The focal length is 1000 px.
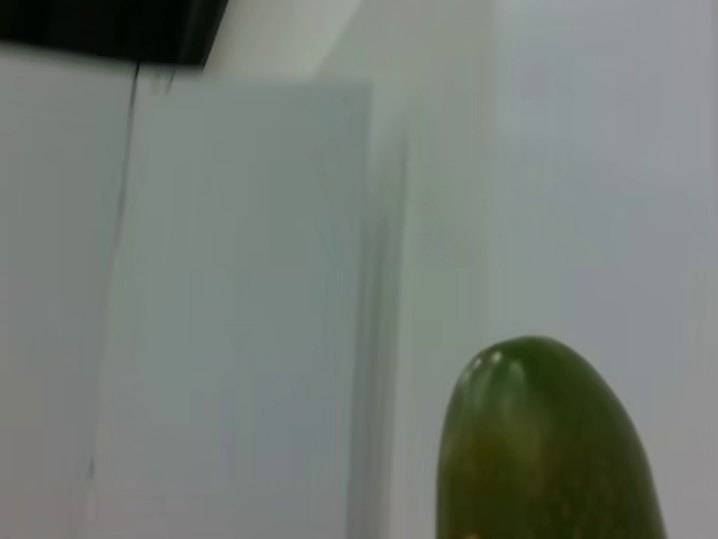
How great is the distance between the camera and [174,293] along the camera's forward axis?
1.521 meters

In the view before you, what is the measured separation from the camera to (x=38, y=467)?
1478mm

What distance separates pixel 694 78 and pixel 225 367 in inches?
37.80

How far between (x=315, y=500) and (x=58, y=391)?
1.371 feet

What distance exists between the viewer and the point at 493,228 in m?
1.020

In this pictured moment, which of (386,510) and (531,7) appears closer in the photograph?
(531,7)

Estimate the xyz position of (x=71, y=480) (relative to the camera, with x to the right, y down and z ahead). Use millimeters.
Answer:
(-425, 312, 1482)

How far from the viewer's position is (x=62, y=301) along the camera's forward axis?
1.522m

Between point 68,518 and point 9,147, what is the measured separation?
569 millimetres

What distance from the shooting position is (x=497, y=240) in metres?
1.007

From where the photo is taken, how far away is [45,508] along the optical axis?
1.469 meters

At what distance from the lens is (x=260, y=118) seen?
5.096 feet

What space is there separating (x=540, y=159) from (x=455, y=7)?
0.348 m

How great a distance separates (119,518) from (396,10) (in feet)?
2.751

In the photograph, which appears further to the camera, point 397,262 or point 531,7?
point 397,262

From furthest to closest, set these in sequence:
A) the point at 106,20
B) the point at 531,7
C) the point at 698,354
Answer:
the point at 106,20
the point at 531,7
the point at 698,354

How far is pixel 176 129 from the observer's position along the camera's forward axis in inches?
60.72

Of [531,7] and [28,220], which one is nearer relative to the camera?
[531,7]

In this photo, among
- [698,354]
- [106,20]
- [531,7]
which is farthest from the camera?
[106,20]

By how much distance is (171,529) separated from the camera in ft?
4.793

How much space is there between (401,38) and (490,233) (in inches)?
19.01

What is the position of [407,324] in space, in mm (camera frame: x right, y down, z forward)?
(63, 72, 1306)

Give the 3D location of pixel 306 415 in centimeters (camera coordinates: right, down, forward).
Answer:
(-7.8, 22.0, 150.7)
